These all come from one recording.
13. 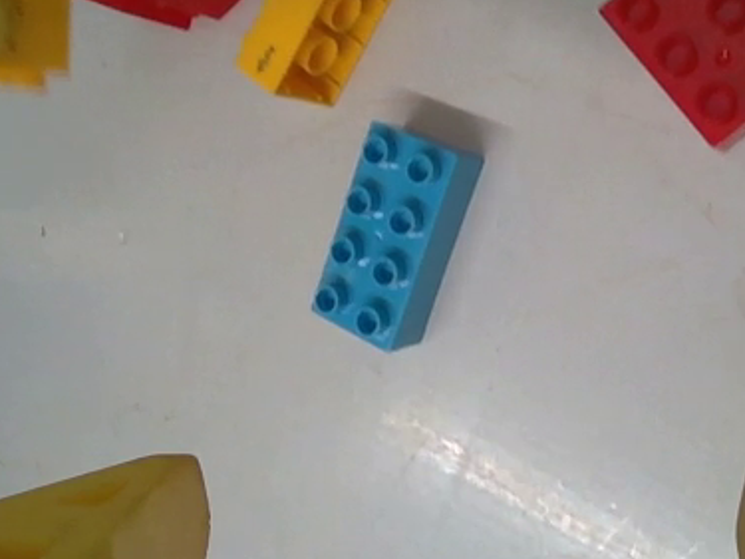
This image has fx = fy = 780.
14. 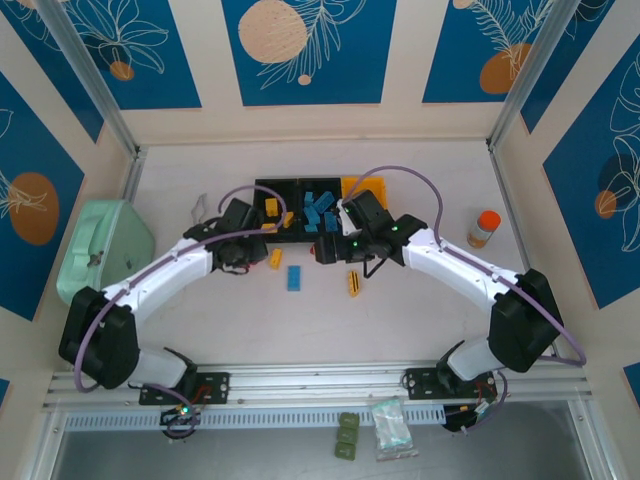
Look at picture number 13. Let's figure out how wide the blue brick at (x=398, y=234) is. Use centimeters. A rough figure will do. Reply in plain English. It's about 4 centimetres across.
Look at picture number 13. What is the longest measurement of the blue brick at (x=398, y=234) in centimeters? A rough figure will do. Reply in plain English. Around 6 centimetres, longest side.
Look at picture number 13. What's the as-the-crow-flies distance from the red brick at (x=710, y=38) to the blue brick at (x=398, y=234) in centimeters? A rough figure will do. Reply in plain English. 10 centimetres
